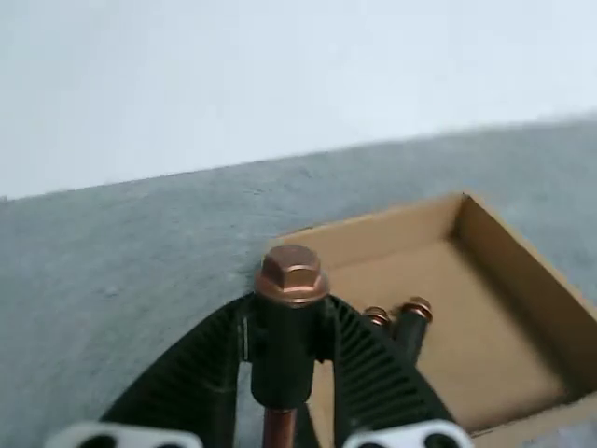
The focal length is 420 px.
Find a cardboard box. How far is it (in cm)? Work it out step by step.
Location: (508, 358)
Opposite edges: (374, 213), (579, 421)
Size in the image = √((579 - 374)² + (421 - 213)²) = 292 px
Actual size ≈ 16.3 cm
Depth = focal length × actual size / size in the image = 420 × 16.3 / 292 = 23.4 cm
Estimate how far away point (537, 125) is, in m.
0.476
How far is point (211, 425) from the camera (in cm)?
7.6
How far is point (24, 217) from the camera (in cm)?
41.3
